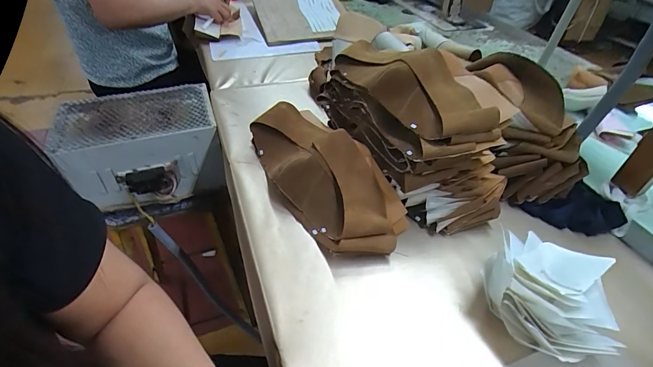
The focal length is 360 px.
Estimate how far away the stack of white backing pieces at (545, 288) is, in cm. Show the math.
Edge pixels: (484, 263), (615, 263)
True size: about 15.4 cm
Apparent size = 615 - 484 = 131 px
Distance = focal length * true size / apparent size = 360 * 15.4 / 131 = 42.3 cm
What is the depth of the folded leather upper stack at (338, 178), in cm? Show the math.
Edge pixels: (266, 110), (394, 251)
True size: about 30.7 cm
Apparent size = sqrt((394 - 266)^2 + (251 - 110)^2) = 190 px
Distance = focal length * true size / apparent size = 360 * 30.7 / 190 = 58.2 cm
